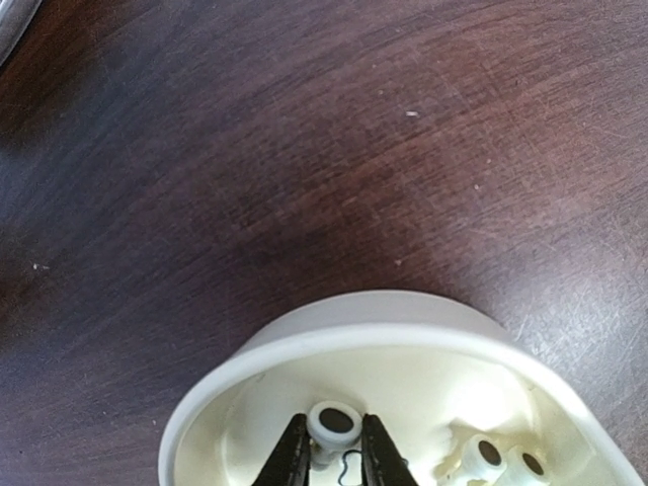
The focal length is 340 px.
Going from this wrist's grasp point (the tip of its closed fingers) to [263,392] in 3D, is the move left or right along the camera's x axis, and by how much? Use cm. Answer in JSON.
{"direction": "left", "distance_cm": 2.2}

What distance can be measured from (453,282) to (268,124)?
0.074 m

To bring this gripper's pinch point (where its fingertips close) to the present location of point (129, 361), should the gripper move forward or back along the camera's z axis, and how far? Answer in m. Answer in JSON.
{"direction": "forward", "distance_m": 0.021}

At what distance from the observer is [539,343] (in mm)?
96

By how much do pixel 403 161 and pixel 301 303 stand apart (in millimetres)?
52

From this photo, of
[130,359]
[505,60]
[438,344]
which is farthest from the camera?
[130,359]

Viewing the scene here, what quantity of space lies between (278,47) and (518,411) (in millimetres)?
139

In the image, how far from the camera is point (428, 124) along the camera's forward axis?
9.3 cm

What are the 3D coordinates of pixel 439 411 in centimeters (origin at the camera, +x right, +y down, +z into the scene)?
(3.2, 4.7, 9.1)

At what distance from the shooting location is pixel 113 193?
0.353ft

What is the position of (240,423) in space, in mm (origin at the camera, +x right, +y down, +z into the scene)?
(-30, 56, 98)

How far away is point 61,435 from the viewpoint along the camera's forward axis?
128 mm

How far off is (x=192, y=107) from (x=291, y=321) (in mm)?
77

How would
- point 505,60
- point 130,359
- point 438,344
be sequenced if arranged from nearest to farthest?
point 438,344
point 505,60
point 130,359

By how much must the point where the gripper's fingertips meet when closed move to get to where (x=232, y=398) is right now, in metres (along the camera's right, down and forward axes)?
(-0.032, -0.008, 0.002)

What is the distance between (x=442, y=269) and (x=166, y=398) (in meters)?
0.112

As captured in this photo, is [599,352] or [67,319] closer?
[599,352]

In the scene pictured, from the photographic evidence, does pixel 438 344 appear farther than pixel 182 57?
No

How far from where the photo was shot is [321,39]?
0.094m

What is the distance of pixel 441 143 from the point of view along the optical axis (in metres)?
0.094

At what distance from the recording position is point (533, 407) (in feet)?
0.282

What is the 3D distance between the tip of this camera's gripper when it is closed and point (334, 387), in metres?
0.014

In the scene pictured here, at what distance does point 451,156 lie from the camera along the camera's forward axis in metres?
0.094

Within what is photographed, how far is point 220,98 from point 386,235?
0.069m

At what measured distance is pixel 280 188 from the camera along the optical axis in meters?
0.100

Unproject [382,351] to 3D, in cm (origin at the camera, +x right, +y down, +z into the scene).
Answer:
(1.3, 2.7, 9.0)
